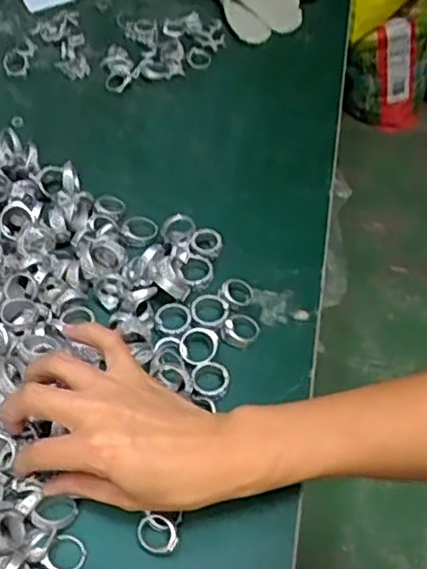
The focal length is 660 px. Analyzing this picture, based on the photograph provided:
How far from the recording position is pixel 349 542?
1.078 meters

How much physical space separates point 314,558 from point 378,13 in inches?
49.58

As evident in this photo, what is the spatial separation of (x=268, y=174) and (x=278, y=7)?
20.8cm

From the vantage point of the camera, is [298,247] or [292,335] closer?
[292,335]

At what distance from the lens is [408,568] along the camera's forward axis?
42.08 inches

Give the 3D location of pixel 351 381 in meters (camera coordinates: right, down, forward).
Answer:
(0.268, 0.191, 1.277)

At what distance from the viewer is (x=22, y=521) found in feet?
1.198

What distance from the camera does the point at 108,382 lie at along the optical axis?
357mm

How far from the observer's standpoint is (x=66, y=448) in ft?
1.097

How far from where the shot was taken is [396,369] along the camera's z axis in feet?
4.263

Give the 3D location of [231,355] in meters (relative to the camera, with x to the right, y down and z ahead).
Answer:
(0.012, 0.050, 0.456)

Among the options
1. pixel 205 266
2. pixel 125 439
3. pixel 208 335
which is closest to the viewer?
pixel 125 439

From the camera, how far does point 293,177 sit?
576mm

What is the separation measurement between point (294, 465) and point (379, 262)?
1.177m

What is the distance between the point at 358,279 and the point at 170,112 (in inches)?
35.46

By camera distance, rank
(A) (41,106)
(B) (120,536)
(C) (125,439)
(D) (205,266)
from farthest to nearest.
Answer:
(A) (41,106) > (D) (205,266) > (B) (120,536) > (C) (125,439)

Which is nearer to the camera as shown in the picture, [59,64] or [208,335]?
[208,335]

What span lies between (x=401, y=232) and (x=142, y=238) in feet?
3.782

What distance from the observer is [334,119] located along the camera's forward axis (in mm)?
616

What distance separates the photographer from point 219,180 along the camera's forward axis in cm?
57.6

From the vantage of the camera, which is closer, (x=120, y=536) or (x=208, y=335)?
(x=120, y=536)

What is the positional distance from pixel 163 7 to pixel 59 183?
10.18 inches

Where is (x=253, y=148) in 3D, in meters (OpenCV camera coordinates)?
(0.034, -0.115, 0.600)
